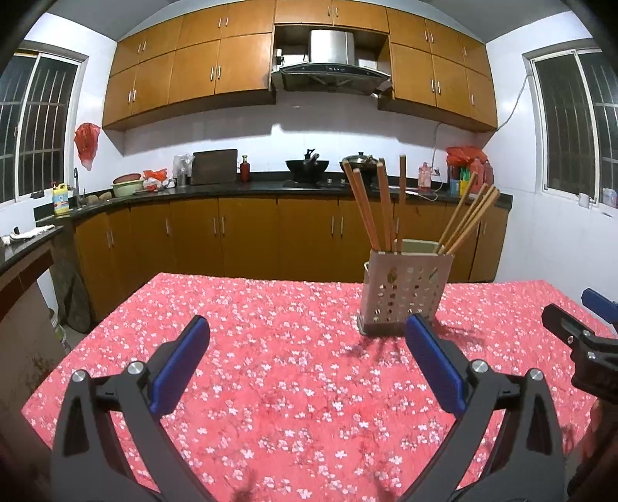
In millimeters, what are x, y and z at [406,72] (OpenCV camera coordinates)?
(754, -1374, 1308)

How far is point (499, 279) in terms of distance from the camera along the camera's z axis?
5.291ft

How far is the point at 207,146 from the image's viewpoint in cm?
179.6

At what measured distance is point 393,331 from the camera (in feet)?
1.150

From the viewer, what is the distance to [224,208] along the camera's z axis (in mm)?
1417

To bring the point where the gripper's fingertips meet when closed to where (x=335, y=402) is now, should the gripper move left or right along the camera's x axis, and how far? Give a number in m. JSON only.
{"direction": "right", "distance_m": 0.032}

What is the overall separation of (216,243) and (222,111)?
118.9 cm

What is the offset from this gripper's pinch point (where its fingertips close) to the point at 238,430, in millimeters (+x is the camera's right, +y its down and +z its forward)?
(-72, 151, 57)

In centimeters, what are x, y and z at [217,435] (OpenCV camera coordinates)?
(-9.3, 18.9, 17.5)

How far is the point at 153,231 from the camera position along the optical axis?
143.8cm

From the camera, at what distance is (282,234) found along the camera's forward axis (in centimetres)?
148.8

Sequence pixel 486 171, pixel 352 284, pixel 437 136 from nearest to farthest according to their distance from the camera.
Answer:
pixel 352 284
pixel 486 171
pixel 437 136

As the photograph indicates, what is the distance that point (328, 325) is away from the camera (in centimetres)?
38.0

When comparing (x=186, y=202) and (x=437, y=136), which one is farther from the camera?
(x=437, y=136)

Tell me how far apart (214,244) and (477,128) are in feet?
8.287

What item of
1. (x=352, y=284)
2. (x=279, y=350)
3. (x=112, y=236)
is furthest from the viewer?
(x=112, y=236)

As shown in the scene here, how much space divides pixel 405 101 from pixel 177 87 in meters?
1.756

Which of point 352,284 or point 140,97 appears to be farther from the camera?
point 140,97

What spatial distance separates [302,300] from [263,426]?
0.274m

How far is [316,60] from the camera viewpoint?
4.389ft

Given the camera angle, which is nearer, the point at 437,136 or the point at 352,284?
the point at 352,284

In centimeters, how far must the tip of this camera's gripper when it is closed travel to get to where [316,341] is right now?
23.3

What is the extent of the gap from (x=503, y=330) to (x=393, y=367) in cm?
26.4

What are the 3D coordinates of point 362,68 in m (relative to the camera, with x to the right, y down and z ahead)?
(0.370, -1.254, 1.241)

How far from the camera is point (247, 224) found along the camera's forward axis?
1459 mm

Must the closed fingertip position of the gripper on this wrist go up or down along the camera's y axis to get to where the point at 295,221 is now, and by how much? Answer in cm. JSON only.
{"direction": "up", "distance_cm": 22.3}

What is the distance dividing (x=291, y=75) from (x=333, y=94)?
0.503 m
